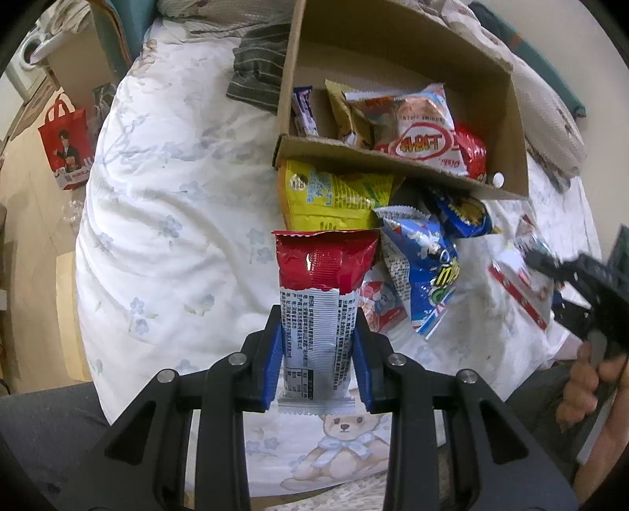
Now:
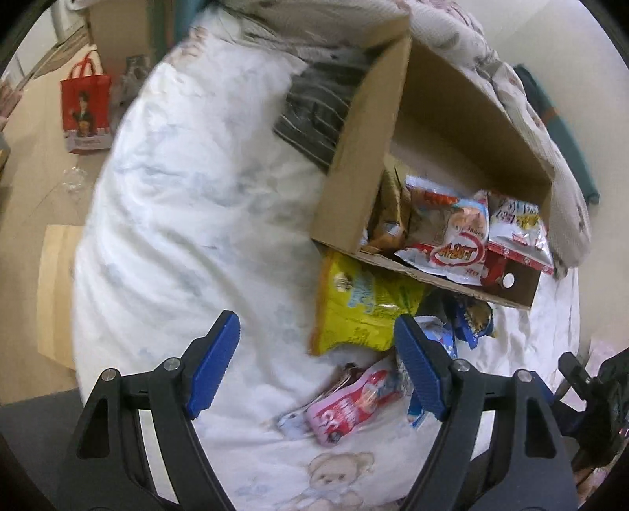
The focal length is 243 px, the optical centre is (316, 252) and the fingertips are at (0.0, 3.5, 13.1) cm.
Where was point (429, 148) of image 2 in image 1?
[372, 71]
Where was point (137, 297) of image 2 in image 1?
[126, 254]
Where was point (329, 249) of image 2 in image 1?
[281, 157]
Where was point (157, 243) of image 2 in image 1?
[137, 203]
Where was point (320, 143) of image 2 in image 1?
[266, 90]
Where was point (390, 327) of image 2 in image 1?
[360, 218]
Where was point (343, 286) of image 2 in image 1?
[297, 186]
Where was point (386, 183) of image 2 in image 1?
[333, 104]
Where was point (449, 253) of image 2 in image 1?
[412, 146]
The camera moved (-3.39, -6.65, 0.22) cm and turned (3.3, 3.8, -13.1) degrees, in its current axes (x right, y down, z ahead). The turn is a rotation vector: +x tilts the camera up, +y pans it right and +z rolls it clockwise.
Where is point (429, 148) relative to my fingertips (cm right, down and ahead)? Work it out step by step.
Match in image 1: (372, 71)
Lens distortion: too large to triangulate
Estimated depth ≈ 25.0 cm
Right of the camera ≈ 13.6 cm
Down from the camera ≈ -12.5 cm
Offset = (right, down, depth) - fingertips = (13.6, -12.5, 25.0) - (0.0, 3.5, 13.1) = (13.6, -16.0, 11.9) cm
Between the fingers? no
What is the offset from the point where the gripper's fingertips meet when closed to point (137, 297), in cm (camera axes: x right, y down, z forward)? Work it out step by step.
Match in image 1: (126, 254)
Lens distortion: too large to triangulate
Estimated depth ≈ 15.7 cm
Right of the camera ≈ -14.6 cm
Down from the camera ≈ 3.7 cm
Offset = (right, down, depth) - fingertips = (-14.6, 3.7, 15.7) - (0.0, 3.5, 13.1) = (-14.6, 0.2, 2.6) cm
Between the fingers? no
